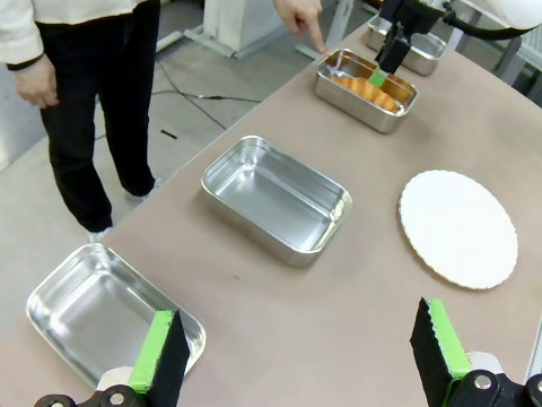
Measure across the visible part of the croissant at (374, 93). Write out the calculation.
Actual span ≈ 11.6 cm
Endpoints: (343, 77), (398, 107)
Span in pixels = sqrt((398 - 343)^2 + (107 - 77)^2) = 63 px
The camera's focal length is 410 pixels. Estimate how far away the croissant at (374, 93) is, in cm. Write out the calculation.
Distance from the camera = focal length * actual span / span in pixels = 410 * 11.6 / 63 = 75.5 cm
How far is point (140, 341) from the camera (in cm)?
44.4
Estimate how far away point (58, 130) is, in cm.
97.8
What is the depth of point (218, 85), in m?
2.100
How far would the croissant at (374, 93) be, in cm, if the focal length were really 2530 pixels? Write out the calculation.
Distance from the camera = focal length * actual span / span in pixels = 2530 * 11.6 / 63 = 465.8 cm
